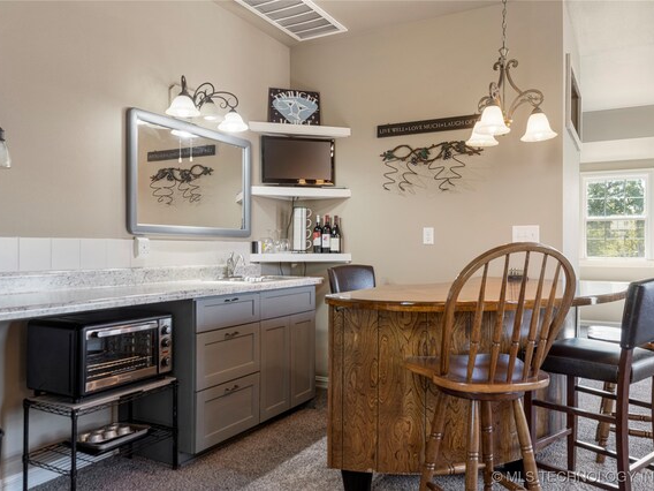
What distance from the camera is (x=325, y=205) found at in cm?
399

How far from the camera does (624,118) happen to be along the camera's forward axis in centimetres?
588

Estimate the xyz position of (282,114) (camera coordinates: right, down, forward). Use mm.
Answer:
(-344, -1018, 3830)

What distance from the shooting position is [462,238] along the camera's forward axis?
347cm

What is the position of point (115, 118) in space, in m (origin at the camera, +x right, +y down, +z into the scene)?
(-1.15, -0.69, 2.68)

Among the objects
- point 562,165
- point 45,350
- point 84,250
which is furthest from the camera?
point 562,165

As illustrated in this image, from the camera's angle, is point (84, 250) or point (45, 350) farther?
point (84, 250)

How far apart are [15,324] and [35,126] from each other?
0.91m

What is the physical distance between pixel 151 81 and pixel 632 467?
9.93 feet

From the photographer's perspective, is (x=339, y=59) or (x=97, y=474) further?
(x=339, y=59)

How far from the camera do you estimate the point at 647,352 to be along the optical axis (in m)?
1.99

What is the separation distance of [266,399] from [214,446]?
0.41 meters

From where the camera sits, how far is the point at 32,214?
7.50ft

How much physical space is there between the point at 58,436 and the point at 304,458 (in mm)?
1191

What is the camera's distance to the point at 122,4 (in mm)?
2716

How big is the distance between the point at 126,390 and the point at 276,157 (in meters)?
2.09

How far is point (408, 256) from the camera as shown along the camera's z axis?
145 inches

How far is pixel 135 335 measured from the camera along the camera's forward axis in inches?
90.6

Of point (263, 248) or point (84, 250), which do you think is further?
point (263, 248)

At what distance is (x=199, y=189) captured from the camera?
321 centimetres

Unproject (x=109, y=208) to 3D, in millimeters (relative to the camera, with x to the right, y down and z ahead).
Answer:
(-1161, -200, 2644)

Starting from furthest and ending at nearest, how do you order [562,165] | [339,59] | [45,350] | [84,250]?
[339,59] → [562,165] → [84,250] → [45,350]

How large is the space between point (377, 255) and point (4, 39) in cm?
261
